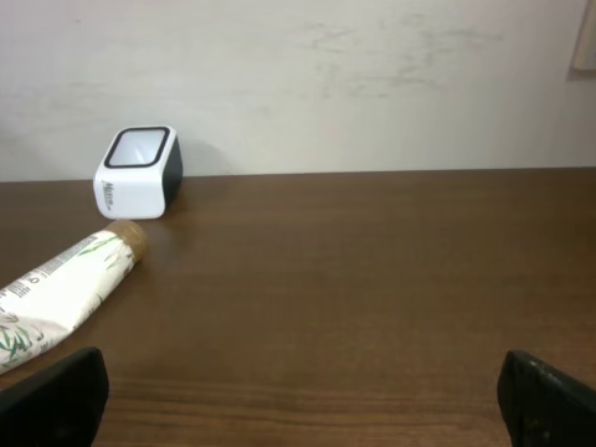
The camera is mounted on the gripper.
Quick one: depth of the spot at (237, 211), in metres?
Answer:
0.534 metres
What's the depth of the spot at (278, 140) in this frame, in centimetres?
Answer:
61.1 centimetres
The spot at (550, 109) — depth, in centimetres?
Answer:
56.8 centimetres
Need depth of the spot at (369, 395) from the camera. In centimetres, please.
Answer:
28.1 centimetres
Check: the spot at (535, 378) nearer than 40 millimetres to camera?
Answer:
no
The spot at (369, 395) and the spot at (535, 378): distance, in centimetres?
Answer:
21.9 centimetres
